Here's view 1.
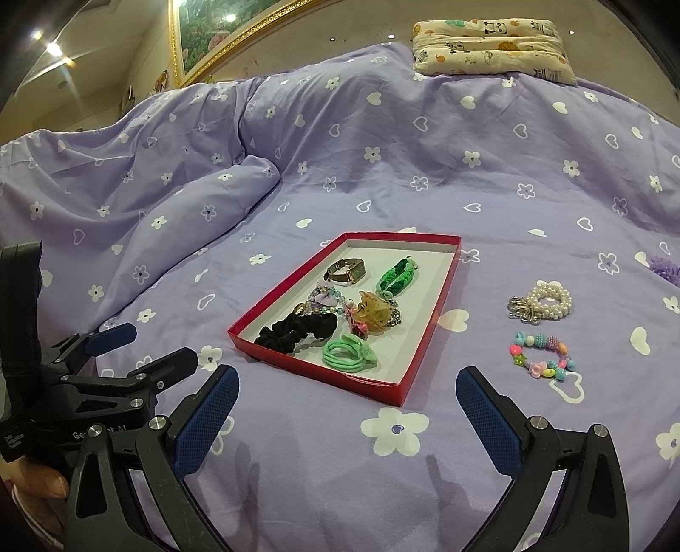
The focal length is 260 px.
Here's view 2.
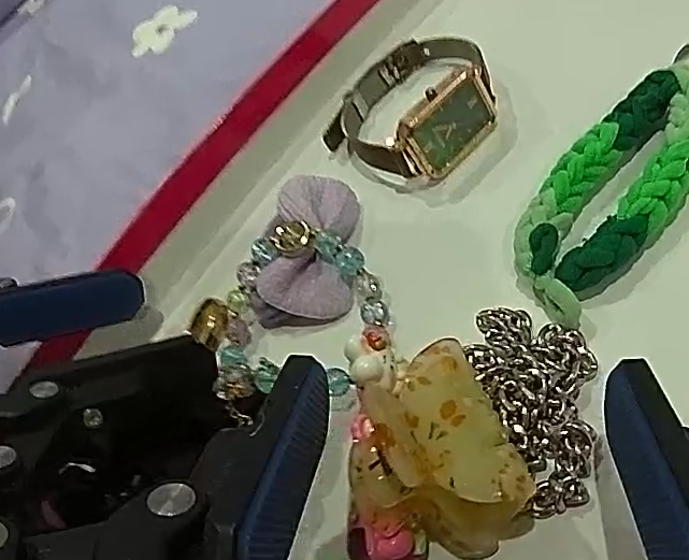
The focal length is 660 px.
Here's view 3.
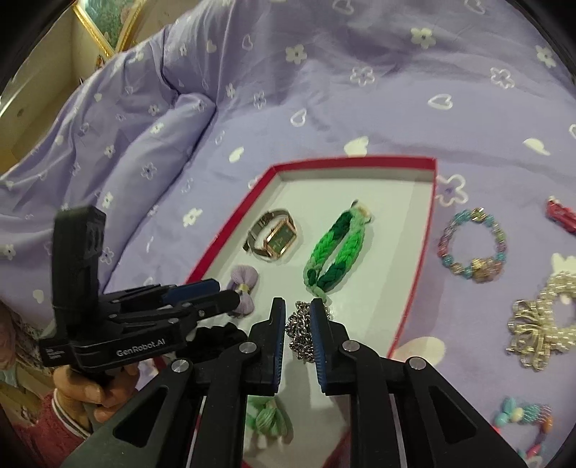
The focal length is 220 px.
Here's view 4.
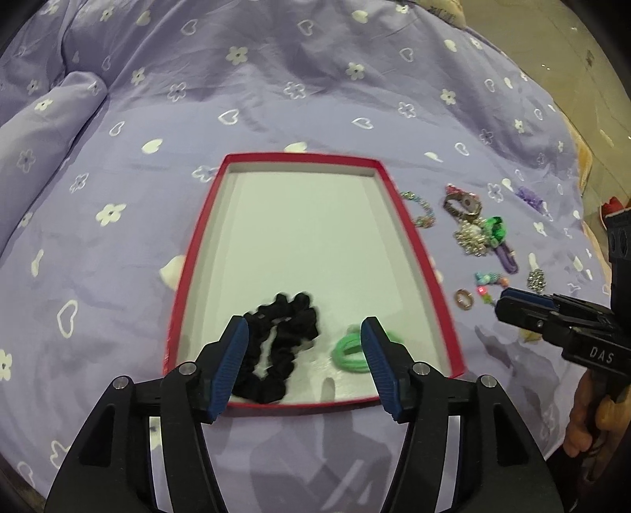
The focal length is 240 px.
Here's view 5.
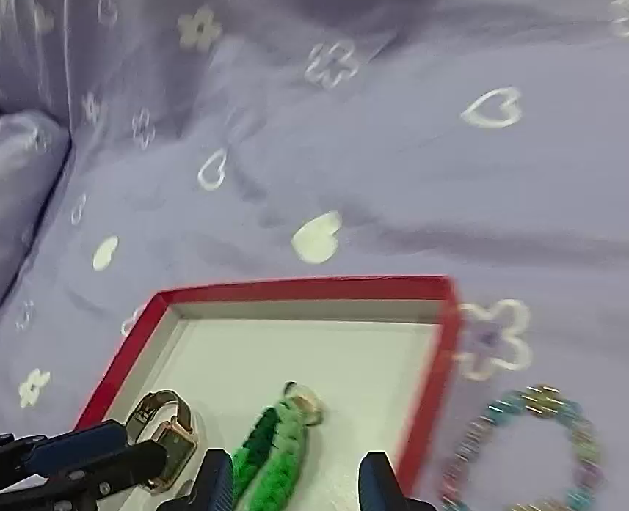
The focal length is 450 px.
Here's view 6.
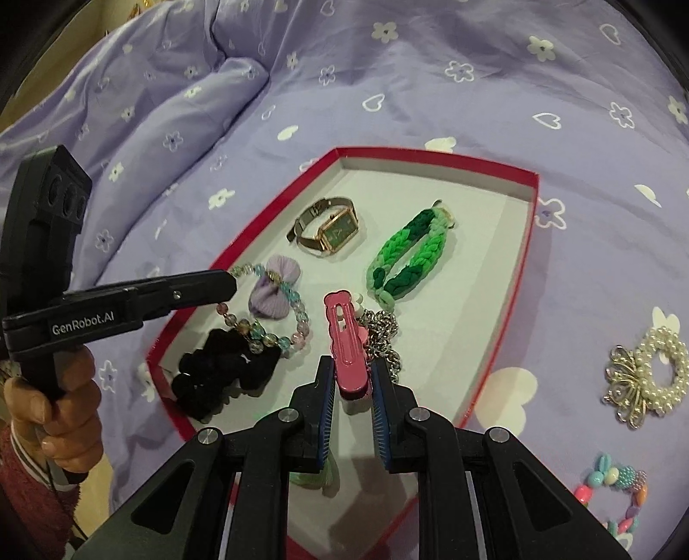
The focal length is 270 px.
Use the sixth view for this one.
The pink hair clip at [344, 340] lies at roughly 12.6 centimetres from the camera.
